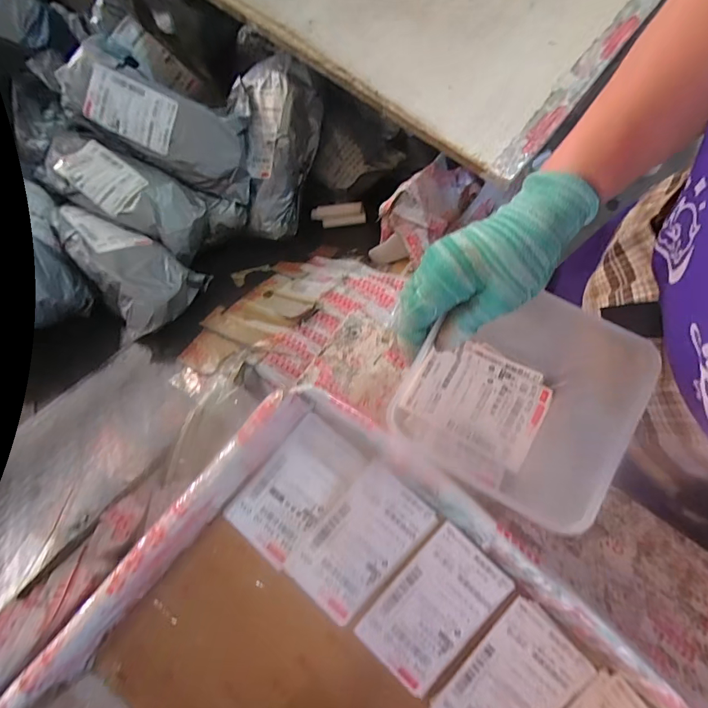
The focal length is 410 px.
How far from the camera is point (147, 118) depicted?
600 millimetres

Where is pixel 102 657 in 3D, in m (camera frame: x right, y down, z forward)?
(-0.235, 0.284, 0.384)

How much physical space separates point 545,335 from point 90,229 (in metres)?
0.624

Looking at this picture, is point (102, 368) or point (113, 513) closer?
point (113, 513)

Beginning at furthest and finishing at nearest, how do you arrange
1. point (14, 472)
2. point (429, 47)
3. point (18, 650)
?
point (429, 47)
point (14, 472)
point (18, 650)

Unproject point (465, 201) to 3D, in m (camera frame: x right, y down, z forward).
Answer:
(0.167, -0.228, 0.614)

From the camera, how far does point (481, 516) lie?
0.341 m

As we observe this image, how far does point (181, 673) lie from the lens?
0.386 metres

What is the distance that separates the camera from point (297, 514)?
1.324 feet

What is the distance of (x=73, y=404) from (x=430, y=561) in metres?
0.455

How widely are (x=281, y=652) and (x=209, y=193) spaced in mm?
629

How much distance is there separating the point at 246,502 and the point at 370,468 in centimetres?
12.8

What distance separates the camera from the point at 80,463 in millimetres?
450

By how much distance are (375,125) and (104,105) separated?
414 mm

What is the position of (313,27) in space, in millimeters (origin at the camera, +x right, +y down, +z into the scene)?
(-54, -437, 550)

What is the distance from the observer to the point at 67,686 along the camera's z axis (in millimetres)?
360

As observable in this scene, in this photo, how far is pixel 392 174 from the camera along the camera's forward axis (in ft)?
2.285

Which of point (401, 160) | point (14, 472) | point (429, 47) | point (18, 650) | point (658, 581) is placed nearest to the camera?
point (18, 650)

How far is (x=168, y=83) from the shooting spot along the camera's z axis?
0.717m

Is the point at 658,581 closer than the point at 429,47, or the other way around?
the point at 658,581

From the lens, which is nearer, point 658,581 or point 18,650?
point 18,650

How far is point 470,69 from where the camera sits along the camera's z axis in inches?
20.87

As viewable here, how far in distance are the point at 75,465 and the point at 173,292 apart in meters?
0.240
